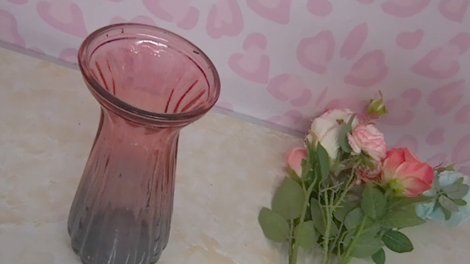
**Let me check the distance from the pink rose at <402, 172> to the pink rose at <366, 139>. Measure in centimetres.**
6.3 centimetres

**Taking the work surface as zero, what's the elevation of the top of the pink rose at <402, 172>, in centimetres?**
10.7 centimetres

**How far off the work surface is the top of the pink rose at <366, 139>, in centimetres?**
9.8 centimetres

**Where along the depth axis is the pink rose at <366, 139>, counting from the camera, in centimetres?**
52.6 centimetres

